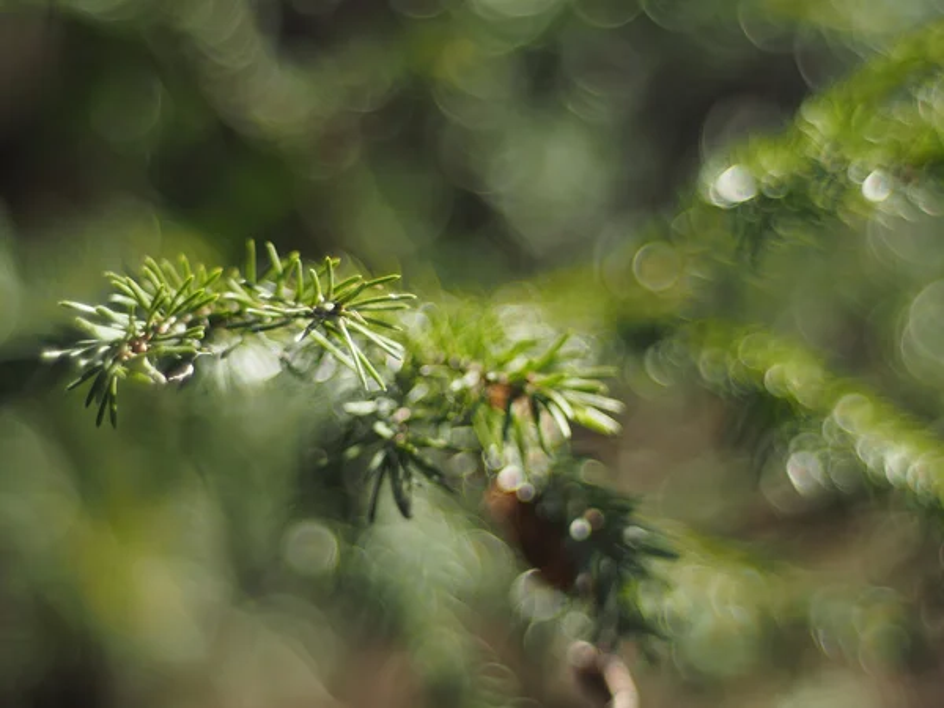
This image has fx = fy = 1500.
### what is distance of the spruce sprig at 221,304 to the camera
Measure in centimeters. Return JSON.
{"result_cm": 29.1}

